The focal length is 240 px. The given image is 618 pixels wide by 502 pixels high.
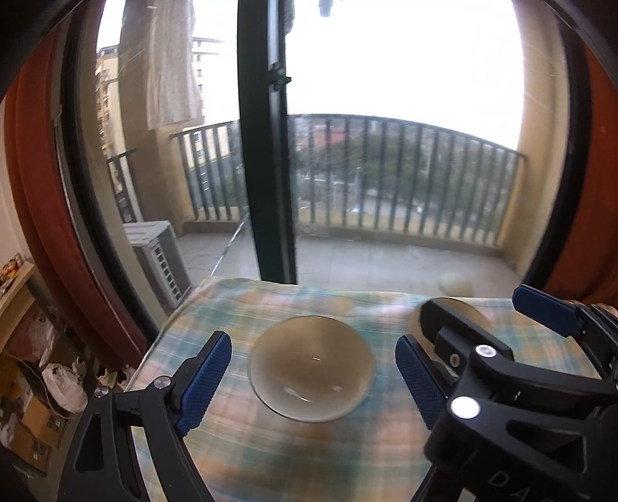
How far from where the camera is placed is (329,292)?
392mm

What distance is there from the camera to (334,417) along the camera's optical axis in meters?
0.17

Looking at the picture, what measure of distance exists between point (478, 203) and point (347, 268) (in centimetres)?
37.0

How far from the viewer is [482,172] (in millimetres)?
379

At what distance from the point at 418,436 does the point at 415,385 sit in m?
0.20

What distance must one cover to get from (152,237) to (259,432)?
130.3 centimetres

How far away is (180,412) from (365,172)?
0.49 m

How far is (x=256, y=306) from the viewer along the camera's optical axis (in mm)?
370

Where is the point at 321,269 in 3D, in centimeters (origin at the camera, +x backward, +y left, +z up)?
(-62.6, -2.4, 0.0)

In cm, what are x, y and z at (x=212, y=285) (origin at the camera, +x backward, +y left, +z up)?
(-40.9, 18.2, -2.9)

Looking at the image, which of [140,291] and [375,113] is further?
[140,291]

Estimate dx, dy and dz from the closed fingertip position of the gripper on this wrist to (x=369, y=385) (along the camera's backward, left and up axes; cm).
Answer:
(-6.9, -5.4, -7.4)

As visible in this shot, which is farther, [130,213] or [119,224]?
[130,213]

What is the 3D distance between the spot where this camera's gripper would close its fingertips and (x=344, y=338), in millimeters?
133

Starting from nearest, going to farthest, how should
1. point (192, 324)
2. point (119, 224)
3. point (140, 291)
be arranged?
1. point (192, 324)
2. point (119, 224)
3. point (140, 291)

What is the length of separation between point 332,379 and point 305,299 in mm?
158

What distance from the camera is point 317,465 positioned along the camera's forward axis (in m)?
0.18

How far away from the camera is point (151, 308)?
3.368 feet

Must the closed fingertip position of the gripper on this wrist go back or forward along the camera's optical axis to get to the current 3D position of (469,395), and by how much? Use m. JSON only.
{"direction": "back", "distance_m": 0.084}

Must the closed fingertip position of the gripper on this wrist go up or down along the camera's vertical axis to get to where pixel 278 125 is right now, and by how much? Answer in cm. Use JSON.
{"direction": "up", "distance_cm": 30.9}

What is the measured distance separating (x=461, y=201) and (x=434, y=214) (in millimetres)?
72

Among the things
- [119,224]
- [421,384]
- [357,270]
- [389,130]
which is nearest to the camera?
[421,384]

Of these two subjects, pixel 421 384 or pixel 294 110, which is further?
pixel 294 110

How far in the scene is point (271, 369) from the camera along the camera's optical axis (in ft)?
0.75

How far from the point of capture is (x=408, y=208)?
477 mm

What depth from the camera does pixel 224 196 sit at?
2008 mm

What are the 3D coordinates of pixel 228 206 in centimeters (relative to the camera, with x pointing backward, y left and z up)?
(-206.4, 78.0, 58.3)
